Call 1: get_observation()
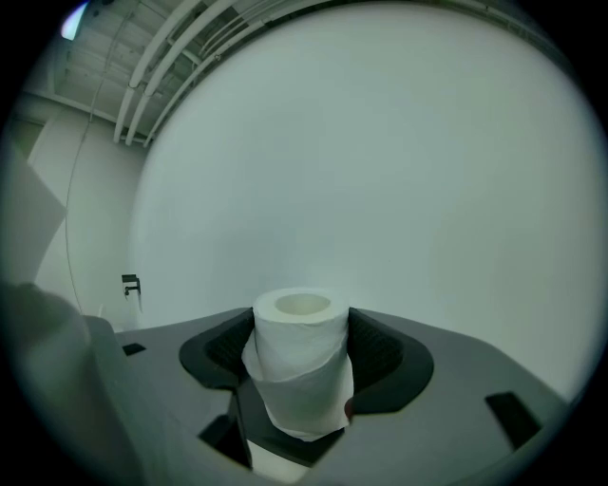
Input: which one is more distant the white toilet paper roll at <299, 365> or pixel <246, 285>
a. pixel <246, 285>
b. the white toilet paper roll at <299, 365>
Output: a
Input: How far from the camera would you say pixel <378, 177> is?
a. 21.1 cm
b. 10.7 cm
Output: b
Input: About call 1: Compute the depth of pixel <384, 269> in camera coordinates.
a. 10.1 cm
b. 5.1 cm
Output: a
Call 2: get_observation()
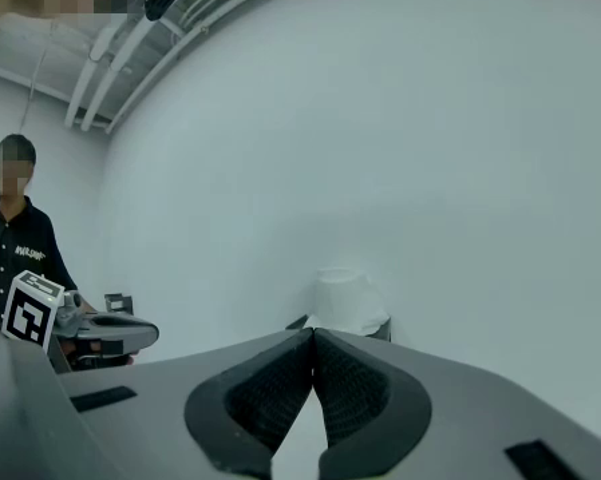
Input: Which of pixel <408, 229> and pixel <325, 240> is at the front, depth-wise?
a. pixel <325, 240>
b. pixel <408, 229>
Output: b
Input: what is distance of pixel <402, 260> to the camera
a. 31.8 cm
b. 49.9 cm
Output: a
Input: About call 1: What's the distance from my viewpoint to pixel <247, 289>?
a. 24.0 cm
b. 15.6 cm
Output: b
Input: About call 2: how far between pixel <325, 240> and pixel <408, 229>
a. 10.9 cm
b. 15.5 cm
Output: b
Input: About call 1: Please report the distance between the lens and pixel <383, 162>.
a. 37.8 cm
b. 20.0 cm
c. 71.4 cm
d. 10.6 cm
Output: d
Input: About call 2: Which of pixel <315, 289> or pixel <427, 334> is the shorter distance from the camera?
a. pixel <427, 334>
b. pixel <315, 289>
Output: a
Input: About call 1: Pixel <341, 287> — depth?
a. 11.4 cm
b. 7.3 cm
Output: a
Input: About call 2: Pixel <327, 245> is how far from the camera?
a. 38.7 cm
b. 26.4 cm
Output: a
